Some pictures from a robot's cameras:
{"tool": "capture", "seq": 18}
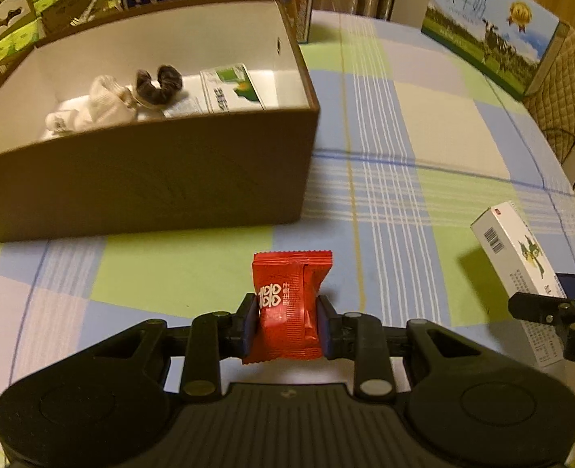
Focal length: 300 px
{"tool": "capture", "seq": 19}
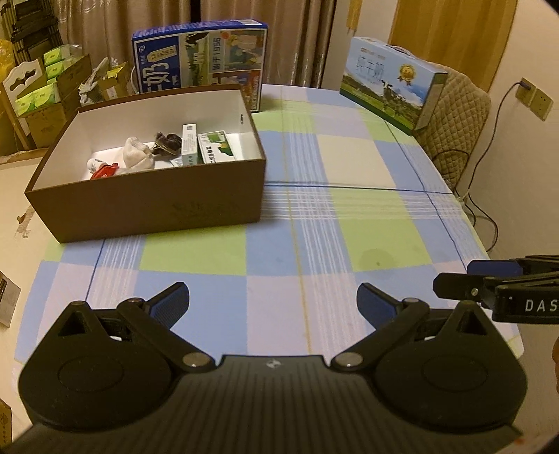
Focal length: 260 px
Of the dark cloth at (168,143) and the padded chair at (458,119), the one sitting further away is the padded chair.
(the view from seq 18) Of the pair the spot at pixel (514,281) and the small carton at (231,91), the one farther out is the small carton at (231,91).
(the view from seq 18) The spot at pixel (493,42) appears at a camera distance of 39 cm.
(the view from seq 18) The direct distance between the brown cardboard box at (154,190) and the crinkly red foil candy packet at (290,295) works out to 12 cm.
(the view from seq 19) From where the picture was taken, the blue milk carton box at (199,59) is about 44 cm away.
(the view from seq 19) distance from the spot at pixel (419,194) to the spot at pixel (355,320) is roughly 32 cm
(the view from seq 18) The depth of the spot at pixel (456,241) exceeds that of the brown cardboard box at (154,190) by 6 cm.
